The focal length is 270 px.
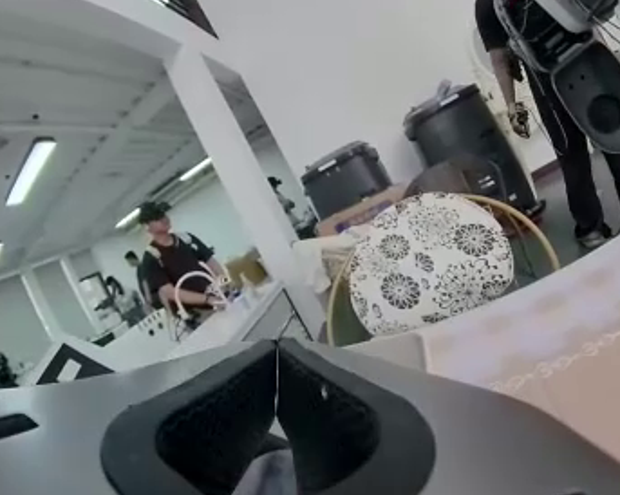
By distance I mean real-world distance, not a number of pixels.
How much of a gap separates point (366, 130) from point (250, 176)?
1.195 m

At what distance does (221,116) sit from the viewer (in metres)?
1.737

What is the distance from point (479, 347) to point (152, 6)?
2.479 meters

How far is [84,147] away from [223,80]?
180.2 cm

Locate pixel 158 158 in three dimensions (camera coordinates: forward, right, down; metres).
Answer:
(3.743, -2.393, -1.387)

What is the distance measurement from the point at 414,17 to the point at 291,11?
1.170 m

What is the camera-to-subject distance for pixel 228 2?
215.5 centimetres

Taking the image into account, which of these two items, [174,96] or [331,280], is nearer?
[331,280]

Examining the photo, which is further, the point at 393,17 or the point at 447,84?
the point at 393,17

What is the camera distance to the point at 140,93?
2.121 m

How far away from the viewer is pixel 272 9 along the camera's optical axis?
2105 mm

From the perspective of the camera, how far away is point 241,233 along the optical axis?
15.202ft

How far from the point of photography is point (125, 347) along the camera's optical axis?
10.687 feet

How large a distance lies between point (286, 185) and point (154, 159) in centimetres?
219.9

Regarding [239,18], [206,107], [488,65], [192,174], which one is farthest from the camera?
[192,174]

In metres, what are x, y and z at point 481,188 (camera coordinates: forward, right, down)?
(1.554, 1.068, -0.333)

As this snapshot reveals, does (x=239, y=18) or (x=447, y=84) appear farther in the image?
(x=239, y=18)

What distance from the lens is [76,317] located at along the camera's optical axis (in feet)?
12.953

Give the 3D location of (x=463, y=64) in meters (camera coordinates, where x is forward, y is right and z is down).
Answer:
(1.934, 1.392, -1.528)

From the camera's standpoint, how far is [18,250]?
3.158m

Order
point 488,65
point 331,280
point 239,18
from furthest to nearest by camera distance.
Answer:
1. point 239,18
2. point 488,65
3. point 331,280

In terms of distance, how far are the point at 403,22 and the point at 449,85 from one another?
1081mm

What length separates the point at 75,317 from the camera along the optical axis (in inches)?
154.32
